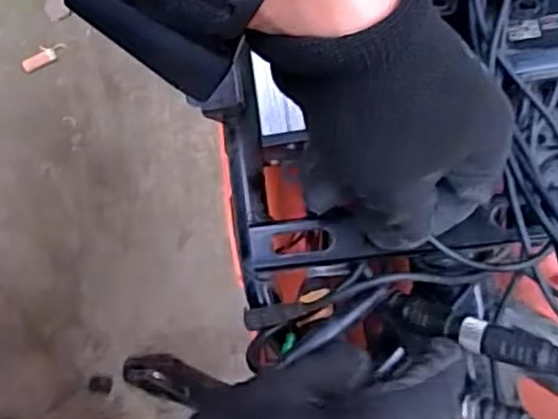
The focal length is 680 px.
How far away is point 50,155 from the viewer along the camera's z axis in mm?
572

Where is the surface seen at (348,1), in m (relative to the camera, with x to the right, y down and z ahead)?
(0.021, -0.063, 0.203)

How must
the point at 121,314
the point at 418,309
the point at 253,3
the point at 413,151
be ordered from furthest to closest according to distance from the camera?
the point at 121,314 → the point at 418,309 → the point at 413,151 → the point at 253,3

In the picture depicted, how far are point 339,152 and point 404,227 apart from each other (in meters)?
0.047

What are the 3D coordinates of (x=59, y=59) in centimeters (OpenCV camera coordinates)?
(-19.4, -13.2, 57.4)

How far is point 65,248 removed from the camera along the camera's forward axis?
56.6 cm

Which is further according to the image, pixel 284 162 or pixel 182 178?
pixel 182 178

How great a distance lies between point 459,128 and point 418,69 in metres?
0.032

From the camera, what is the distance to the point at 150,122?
584 millimetres

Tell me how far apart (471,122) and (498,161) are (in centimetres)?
3.4

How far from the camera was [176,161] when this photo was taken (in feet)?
1.895

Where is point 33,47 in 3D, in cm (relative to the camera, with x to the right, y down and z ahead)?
(-21.5, -14.1, 56.7)

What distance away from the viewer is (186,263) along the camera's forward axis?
0.572 m

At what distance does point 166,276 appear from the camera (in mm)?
570

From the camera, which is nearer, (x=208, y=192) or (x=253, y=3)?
(x=253, y=3)

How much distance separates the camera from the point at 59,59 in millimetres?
574

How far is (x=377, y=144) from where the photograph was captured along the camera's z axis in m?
0.231

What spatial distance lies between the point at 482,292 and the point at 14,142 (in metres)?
0.405

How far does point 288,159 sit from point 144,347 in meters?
0.261

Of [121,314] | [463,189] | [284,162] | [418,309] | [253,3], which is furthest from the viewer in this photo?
[121,314]

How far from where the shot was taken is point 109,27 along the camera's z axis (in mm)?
251

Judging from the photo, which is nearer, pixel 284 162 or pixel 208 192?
pixel 284 162

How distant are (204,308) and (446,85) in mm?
379
